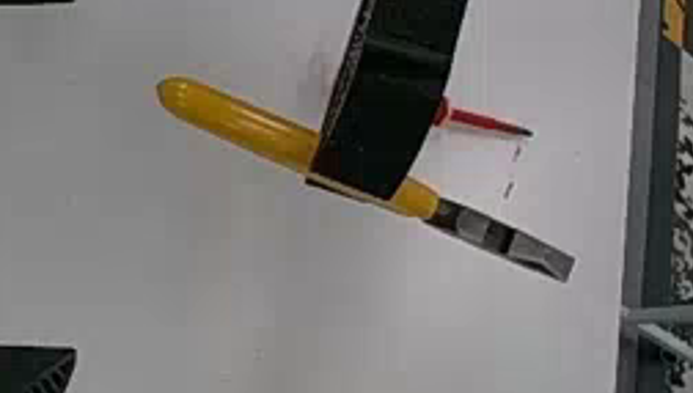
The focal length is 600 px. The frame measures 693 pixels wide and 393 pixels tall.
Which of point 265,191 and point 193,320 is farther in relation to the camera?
point 265,191

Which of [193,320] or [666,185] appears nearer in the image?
[193,320]

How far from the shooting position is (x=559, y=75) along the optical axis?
0.58 m

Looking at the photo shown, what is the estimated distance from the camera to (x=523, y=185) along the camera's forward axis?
51.6 centimetres

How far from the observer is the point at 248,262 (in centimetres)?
37.3

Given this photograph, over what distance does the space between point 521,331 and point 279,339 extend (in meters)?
0.20

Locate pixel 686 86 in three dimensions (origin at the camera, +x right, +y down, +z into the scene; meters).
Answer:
(1.176, -0.386, 2.162)

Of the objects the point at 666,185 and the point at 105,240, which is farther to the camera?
the point at 666,185

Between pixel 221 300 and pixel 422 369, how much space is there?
0.15 meters

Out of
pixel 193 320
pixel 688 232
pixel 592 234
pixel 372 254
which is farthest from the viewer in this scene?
pixel 688 232

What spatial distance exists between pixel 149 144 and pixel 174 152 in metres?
0.02

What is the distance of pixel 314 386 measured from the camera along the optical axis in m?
0.38

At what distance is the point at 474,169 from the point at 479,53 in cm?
11.1

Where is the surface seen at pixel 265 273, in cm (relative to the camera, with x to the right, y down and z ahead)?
(-5.2, 4.8, 37.7)

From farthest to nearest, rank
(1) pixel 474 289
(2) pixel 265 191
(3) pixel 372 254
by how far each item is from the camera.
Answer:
(1) pixel 474 289 → (3) pixel 372 254 → (2) pixel 265 191

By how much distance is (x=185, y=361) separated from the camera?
33.9cm

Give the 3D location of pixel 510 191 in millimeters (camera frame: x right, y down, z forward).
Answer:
(134, -5, 507)

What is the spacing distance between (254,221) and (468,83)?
0.777 ft

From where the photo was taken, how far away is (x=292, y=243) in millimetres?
392

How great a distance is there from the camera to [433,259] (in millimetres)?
448

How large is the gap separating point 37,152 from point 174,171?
7.9cm

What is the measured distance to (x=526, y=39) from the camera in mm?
568

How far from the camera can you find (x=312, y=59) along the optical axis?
0.43 metres
